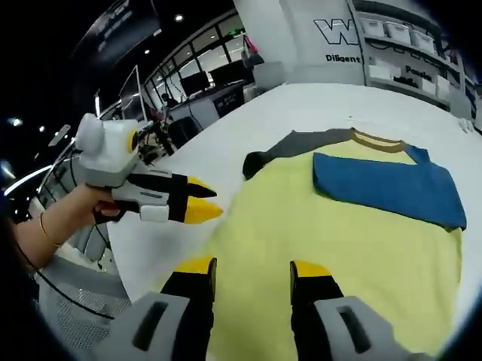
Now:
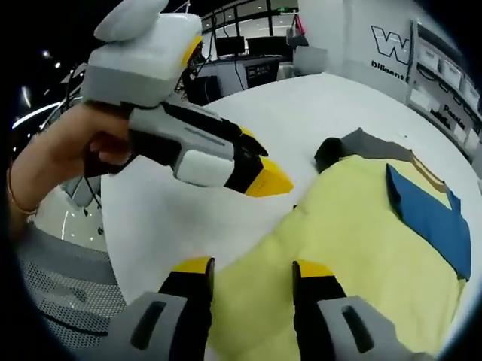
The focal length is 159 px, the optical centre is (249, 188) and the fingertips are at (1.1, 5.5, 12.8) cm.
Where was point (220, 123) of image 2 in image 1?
[169, 180]
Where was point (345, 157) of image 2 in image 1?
[267, 163]
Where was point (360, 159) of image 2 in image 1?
[282, 160]
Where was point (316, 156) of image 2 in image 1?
[244, 171]
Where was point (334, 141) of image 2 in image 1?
[252, 155]
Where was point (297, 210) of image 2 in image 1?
[225, 219]
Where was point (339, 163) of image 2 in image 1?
[260, 171]
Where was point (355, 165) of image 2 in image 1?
[277, 167]
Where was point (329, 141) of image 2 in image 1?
[249, 157]
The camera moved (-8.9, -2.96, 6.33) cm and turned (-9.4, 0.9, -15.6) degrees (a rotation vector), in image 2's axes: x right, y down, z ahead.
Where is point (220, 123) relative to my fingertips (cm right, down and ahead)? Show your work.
In image 1: (169, 180)
Lens distortion: too large to triangulate
Depth: about 13.8 cm
Right of the camera: about -2.7 cm
Down from the camera: about -6.0 cm
Offset = (right, down, depth) - fingertips = (-2.7, -6.0, 13.8) - (1.1, 5.5, 12.8) = (-3.8, -11.5, 1.0) cm
Between the fingers? no
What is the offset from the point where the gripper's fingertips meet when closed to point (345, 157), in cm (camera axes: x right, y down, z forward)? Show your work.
In image 1: (267, 163)
Lens distortion: too large to triangulate
Depth: about 18.3 cm
Right of the camera: about 12.8 cm
Down from the camera: about -4.1 cm
Offset = (right, down, depth) - fingertips = (12.8, -4.1, 18.3) - (1.1, 5.5, 12.8) = (11.7, -9.6, 5.5) cm
Between the fingers? no
